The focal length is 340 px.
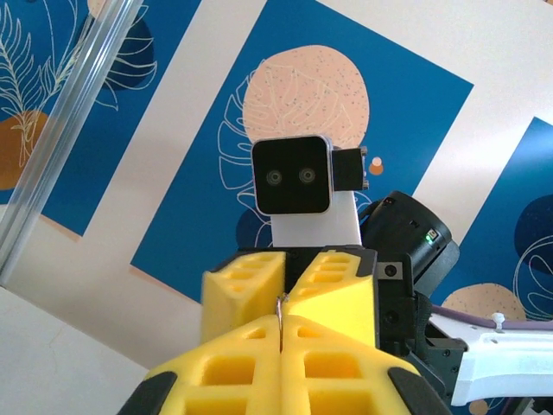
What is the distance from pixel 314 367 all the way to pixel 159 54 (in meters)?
0.706

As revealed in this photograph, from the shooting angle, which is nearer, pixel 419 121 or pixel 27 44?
pixel 27 44

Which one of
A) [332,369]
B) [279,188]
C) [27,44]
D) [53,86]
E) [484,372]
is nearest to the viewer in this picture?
[332,369]

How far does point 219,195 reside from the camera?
0.658 meters

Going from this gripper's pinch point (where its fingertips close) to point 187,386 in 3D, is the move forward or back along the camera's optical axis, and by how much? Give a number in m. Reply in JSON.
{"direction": "back", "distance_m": 0.034}

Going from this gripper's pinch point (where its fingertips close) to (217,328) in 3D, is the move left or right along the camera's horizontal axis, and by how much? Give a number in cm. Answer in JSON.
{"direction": "left", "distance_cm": 2.1}

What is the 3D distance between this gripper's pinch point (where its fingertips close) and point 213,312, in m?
0.030

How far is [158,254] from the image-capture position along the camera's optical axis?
670 mm

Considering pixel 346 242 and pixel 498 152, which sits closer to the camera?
pixel 346 242

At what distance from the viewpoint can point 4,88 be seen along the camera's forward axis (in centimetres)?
52.1

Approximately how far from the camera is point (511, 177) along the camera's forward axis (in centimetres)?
62.7

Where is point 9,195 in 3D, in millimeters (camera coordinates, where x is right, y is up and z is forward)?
(-508, 21, 637)

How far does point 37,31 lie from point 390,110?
603 millimetres

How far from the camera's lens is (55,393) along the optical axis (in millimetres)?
477

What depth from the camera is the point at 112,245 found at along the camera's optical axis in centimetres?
67.4

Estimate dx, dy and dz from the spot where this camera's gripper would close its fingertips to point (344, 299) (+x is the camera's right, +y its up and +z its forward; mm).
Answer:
(20, 6, 13)

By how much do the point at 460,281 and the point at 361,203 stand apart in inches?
9.40

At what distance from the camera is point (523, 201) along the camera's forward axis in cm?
62.8

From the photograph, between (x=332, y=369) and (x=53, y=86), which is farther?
(x=53, y=86)

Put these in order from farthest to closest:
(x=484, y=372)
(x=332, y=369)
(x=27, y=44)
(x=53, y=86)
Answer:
(x=53, y=86), (x=27, y=44), (x=484, y=372), (x=332, y=369)

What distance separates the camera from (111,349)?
0.611 meters

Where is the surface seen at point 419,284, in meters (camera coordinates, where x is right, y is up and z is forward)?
(0.107, -0.059, 0.255)

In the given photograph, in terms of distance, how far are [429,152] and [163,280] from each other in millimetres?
569

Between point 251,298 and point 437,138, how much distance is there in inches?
24.67

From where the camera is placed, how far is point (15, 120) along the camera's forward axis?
566 millimetres

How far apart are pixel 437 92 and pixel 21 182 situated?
0.807 m

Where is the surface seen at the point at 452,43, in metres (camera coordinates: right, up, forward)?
(0.325, 0.302, 0.623)
